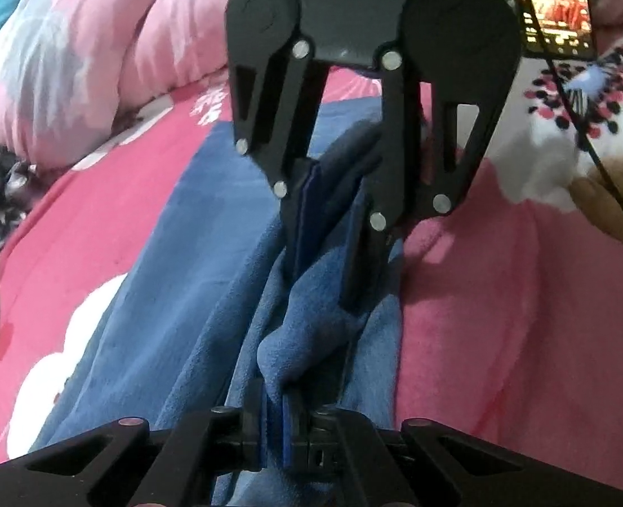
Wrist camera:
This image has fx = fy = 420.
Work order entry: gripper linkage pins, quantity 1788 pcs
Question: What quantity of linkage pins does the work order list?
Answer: 1788 pcs

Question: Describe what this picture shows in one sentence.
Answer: Two black mechanical grippers are at a piece of bunched blue fabric lying on pink bedding with a white pattern.

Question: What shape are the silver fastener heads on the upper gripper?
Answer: Round

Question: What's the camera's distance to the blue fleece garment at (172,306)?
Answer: 0.244 m.

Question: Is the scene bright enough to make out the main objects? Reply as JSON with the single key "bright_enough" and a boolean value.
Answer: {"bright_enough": true}

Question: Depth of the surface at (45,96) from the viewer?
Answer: Its depth is about 0.435 m.

